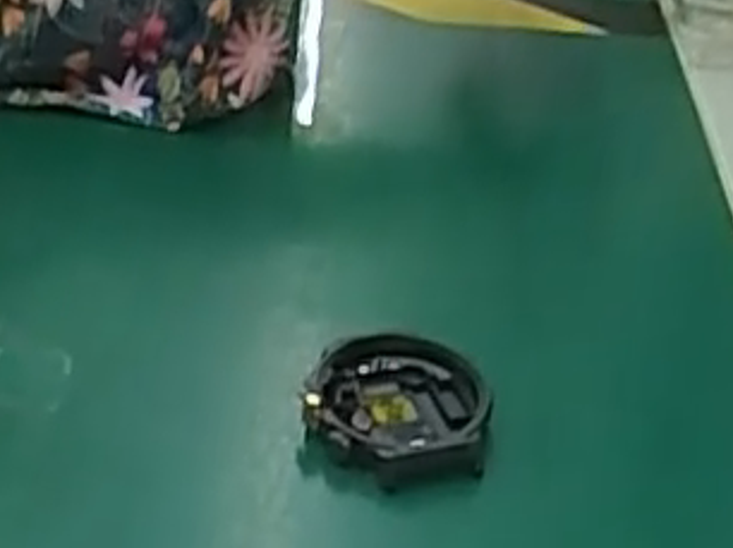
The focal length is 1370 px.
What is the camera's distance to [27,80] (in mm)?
505

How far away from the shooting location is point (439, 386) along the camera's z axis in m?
0.39

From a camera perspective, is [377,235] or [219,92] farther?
[377,235]

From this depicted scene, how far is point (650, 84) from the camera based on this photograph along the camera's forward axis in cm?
59.4

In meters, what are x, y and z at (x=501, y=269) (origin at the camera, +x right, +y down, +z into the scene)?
(0.059, -0.002, 0.606)

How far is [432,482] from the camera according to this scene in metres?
0.36

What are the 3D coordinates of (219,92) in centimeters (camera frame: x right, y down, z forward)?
(-5.4, -6.6, 50.0)

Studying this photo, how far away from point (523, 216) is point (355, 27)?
0.350 feet

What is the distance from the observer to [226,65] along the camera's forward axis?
0.51 meters

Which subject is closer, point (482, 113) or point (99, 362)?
point (99, 362)

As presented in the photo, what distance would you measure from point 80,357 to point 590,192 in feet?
0.92

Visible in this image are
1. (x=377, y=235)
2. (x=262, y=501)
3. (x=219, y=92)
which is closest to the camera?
(x=262, y=501)

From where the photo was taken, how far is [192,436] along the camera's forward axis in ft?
1.22

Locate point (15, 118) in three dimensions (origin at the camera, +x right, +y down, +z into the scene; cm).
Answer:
(-13.2, -5.8, 51.2)

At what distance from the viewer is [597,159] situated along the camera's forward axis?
59.9 cm

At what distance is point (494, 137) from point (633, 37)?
0.08 m

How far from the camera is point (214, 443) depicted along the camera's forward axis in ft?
1.21

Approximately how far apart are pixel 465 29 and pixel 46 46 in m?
0.19

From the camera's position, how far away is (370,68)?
566 mm

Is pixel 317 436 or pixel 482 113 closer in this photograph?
pixel 317 436

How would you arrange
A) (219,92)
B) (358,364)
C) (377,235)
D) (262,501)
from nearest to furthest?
(262,501) → (358,364) → (219,92) → (377,235)

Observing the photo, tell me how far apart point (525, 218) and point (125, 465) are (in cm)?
27.2

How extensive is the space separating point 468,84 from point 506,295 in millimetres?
96
